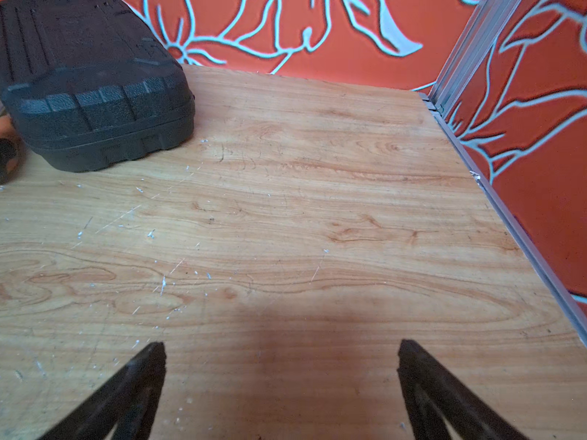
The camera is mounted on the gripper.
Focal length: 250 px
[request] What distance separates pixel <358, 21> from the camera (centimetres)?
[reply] 37.0 centimetres
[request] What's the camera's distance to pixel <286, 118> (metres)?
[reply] 0.316 metres
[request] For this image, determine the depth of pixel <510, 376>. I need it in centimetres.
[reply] 17.2 centimetres
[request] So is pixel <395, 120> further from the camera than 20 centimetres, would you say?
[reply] yes
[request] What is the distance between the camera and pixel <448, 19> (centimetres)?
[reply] 38.0 centimetres
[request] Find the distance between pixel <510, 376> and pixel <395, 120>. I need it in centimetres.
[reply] 29.3 centimetres
